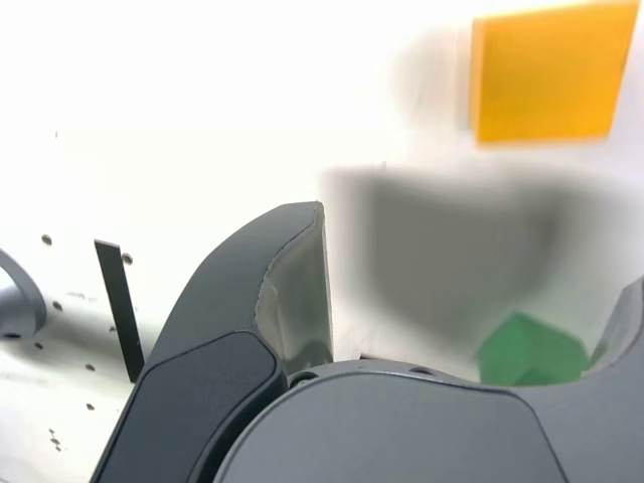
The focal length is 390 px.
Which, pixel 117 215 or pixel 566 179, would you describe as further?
pixel 117 215

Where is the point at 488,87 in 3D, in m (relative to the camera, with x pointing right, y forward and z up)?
(0.056, 0.129, 0.051)

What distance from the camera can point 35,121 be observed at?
0.745 feet

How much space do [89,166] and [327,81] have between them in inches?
6.13

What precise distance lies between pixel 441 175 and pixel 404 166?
1.8cm

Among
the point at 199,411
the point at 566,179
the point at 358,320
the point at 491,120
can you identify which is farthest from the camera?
the point at 358,320

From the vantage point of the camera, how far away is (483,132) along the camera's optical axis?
0.14 metres

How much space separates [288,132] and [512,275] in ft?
0.45

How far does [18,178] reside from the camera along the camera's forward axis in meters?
0.25

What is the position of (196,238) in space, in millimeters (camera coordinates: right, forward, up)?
(-76, 243, 2)

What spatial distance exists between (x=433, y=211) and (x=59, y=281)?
27.7cm

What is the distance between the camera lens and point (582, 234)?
18.5 centimetres

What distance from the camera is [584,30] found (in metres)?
0.12

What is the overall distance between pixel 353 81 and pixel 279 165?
0.186ft

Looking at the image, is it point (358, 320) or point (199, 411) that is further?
point (358, 320)

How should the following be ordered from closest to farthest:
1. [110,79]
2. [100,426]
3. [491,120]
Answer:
[491,120], [110,79], [100,426]

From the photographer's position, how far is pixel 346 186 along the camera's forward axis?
0.20 metres

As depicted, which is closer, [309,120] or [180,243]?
[309,120]

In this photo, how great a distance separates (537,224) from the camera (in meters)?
0.19

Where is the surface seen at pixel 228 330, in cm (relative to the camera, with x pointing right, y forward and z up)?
(-1.7, 7.6, -1.7)

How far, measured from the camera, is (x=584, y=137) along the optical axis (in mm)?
129

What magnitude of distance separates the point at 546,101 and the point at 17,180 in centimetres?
30.0

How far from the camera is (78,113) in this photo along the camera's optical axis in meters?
0.22
